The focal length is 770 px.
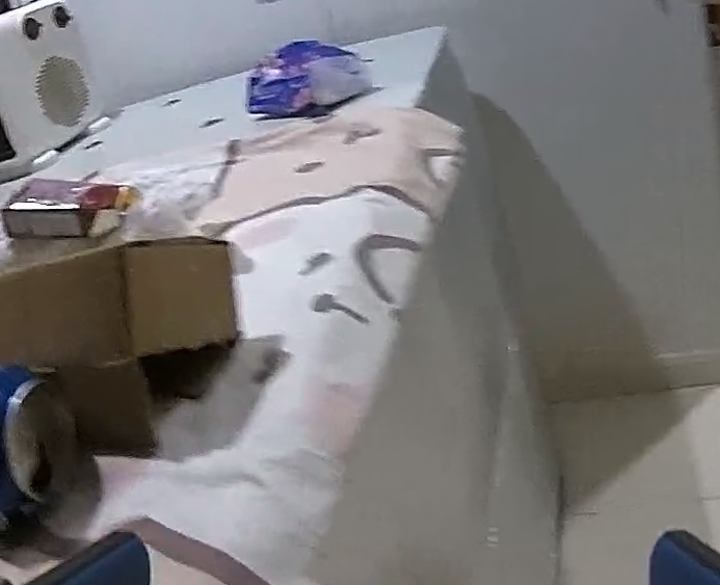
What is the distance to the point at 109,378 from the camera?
1.066 ft

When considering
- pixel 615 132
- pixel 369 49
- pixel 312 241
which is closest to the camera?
pixel 312 241

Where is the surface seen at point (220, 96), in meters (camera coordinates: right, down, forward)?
(-0.202, -0.284, 1.081)

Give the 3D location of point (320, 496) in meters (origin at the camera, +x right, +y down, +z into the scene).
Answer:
(-0.016, 0.080, 0.296)

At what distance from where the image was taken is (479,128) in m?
1.143

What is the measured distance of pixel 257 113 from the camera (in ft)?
2.838

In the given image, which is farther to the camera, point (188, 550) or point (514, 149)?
point (514, 149)

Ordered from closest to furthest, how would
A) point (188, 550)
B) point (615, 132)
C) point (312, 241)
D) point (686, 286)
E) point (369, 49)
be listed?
1. point (188, 550)
2. point (312, 241)
3. point (369, 49)
4. point (615, 132)
5. point (686, 286)

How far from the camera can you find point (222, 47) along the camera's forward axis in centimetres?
125.3

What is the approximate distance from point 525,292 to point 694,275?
0.312 m

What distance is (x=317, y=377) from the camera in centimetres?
35.1

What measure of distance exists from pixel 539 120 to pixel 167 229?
3.006ft

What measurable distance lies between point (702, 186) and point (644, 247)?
15.3 centimetres

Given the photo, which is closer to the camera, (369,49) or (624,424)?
(369,49)

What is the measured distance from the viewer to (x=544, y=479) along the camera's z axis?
109.2 cm

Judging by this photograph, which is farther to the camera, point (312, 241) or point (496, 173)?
point (496, 173)

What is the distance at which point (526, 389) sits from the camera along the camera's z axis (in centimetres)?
103.9

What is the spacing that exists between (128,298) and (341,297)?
0.420ft

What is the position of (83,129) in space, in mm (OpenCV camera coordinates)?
(-431, -258, 1137)

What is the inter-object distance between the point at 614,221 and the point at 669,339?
0.884 feet

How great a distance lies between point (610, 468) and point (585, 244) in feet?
1.292

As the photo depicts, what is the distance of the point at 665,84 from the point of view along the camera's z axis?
1144 mm

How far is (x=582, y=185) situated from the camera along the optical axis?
4.130ft
